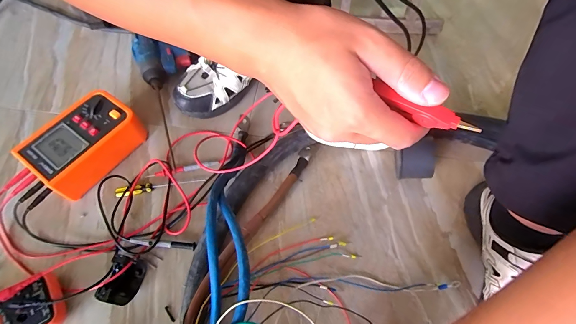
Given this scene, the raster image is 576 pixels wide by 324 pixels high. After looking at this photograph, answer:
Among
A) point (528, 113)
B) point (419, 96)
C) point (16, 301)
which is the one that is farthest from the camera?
point (16, 301)

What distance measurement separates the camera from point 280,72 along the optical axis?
0.663 ft

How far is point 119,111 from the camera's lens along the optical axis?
1.594ft

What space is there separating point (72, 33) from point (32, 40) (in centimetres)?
9.0

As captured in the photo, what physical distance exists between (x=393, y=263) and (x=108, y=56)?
673mm

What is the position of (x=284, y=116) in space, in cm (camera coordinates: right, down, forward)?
(-0.7, -8.4, 56.1)

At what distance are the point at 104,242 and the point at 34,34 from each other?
1.803ft

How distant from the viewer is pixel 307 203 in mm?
477

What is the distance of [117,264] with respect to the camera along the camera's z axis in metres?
0.407

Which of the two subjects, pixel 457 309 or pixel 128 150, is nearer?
pixel 457 309

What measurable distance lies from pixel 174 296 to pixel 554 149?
447 mm

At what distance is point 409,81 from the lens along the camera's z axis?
184 mm

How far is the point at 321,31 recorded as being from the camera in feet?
0.608

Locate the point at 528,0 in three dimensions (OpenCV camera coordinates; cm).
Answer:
(56.9, -38.2, 71.8)

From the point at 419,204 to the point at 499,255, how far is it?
0.132 metres

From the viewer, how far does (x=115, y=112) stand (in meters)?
0.483

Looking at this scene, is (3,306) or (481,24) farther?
(481,24)

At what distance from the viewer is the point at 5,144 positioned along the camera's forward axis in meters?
0.539

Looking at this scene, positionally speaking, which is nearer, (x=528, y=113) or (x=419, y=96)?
(x=419, y=96)

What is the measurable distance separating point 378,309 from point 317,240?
0.118m

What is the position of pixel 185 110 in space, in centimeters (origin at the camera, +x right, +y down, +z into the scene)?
(-17.5, -8.8, 51.9)

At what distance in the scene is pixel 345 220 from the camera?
0.462 meters

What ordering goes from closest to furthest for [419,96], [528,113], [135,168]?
[419,96] < [528,113] < [135,168]
